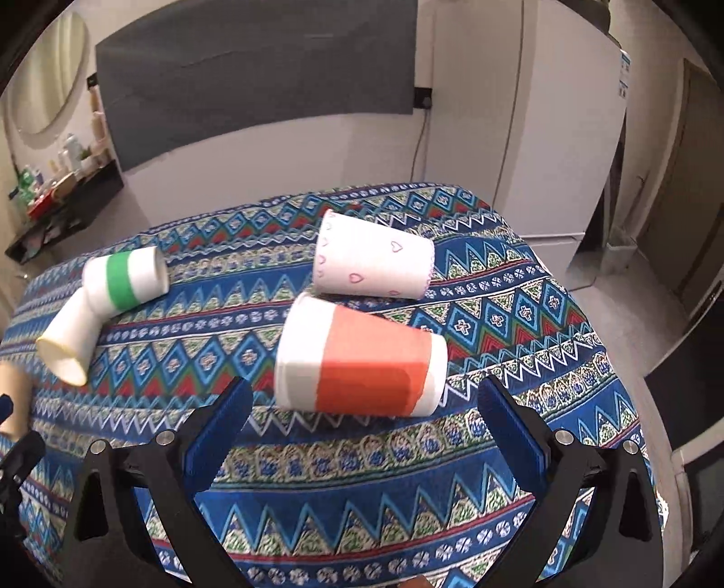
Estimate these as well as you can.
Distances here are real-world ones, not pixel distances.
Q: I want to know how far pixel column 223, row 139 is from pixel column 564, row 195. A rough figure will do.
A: They're about 113 cm apart.
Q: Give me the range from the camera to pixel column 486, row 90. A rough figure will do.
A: Roughly 53 cm from the viewpoint.
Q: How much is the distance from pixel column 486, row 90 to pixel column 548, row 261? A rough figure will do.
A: It's about 61 cm.
